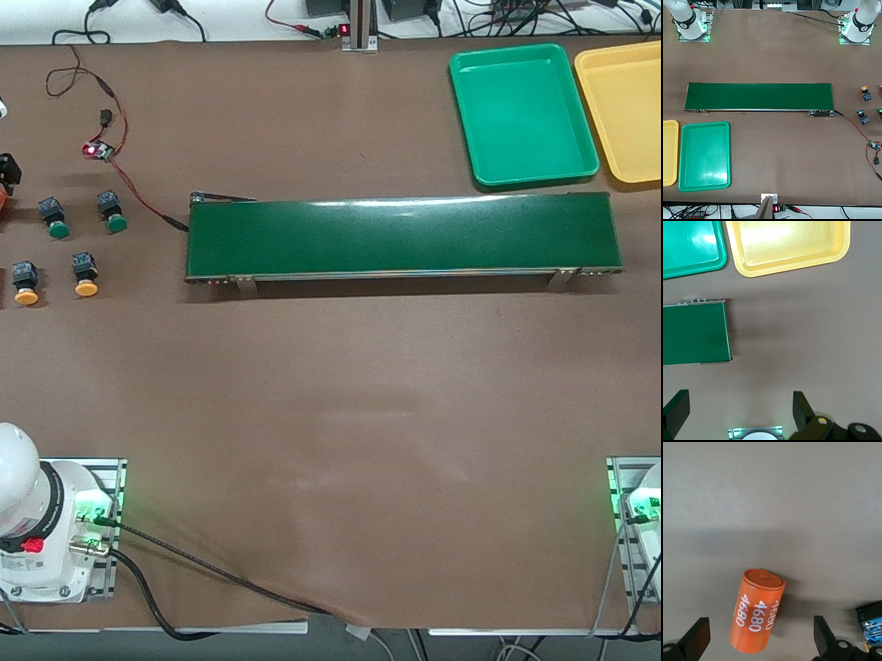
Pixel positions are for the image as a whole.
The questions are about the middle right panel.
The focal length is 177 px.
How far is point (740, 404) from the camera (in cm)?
59.5
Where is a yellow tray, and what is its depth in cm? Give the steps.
Position in the image: (789, 244)
Edges: (732, 249), (847, 249)
Apparent span = 847 - 732 = 115 px
Physical span ≈ 26.4 cm
Distance = focal length · physical span / apparent span = 177 · 26.4 / 115 = 40.6 cm
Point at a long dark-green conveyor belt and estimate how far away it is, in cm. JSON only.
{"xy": [666, 335], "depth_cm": 42.3}
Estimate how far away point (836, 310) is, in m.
0.479
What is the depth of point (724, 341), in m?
0.435
